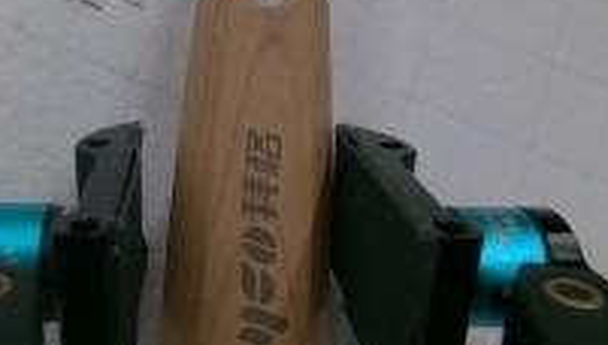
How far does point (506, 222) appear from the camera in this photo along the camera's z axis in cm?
8.3

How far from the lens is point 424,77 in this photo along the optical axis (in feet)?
0.432

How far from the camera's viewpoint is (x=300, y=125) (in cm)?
8.4

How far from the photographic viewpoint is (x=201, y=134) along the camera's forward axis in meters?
0.082

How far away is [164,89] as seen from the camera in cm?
11.8

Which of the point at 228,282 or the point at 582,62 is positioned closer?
the point at 228,282

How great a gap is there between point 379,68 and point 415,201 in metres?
0.059

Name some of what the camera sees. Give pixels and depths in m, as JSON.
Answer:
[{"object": "wooden handle", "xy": [258, 195], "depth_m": 0.084}]

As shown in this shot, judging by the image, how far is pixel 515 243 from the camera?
8.0 cm

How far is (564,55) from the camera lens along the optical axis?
0.463ft

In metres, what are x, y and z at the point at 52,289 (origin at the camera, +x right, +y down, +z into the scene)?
(-0.028, 0.013, 0.070)

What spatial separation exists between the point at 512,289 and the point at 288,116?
0.032 metres

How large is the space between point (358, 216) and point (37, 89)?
64mm

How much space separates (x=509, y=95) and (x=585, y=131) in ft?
0.051

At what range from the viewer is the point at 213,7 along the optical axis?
0.086 metres

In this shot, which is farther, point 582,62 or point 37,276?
point 582,62

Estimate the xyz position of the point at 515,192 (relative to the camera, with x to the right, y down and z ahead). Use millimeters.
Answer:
(37, 3, 129)

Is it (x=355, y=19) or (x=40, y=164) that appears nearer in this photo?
(x=40, y=164)
